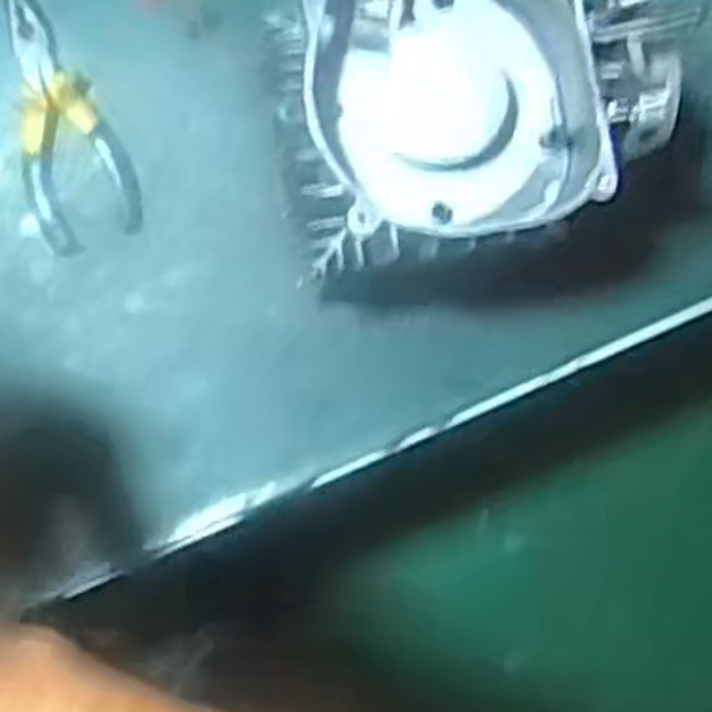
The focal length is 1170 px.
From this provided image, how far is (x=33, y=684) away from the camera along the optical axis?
35.3 centimetres

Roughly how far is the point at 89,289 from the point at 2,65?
12.9 cm

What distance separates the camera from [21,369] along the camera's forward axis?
63.0 centimetres

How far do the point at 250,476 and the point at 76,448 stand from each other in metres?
0.098

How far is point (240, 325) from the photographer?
24.99 inches

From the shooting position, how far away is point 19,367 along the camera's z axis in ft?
2.065

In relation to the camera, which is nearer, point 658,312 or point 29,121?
point 29,121

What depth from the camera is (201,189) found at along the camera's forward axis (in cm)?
62.8

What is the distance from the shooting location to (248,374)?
634 millimetres

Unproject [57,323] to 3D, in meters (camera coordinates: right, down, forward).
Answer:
(-0.163, -0.018, 0.630)

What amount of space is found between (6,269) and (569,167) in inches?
12.41

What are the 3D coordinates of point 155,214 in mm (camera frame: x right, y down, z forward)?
(-109, -77, 629)

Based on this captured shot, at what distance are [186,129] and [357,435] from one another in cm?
19.3

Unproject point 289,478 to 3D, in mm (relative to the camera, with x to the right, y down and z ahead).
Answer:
(-36, 66, 639)

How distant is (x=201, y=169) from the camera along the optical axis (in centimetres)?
62.8

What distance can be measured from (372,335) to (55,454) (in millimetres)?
187

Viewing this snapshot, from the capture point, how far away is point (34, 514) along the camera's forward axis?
0.645 m

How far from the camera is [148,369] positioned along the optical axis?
0.636m

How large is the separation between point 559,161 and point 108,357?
28.2cm
